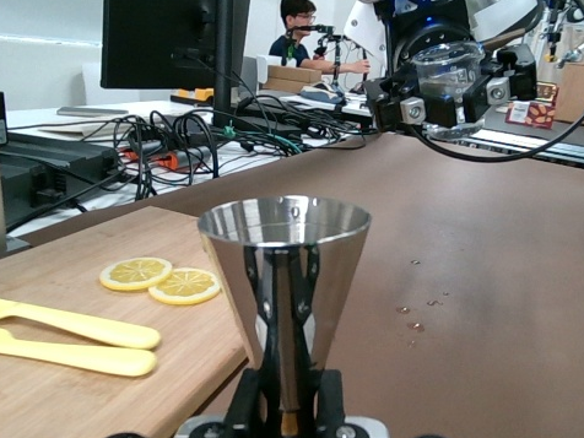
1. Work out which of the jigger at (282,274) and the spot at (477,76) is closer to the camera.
The jigger at (282,274)
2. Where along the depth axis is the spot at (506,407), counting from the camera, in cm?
32.2 cm
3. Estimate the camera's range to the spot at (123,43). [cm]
92.2 cm
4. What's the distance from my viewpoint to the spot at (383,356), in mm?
368 mm
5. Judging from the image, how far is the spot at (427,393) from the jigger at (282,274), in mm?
265 mm
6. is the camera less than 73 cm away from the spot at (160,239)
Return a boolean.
True
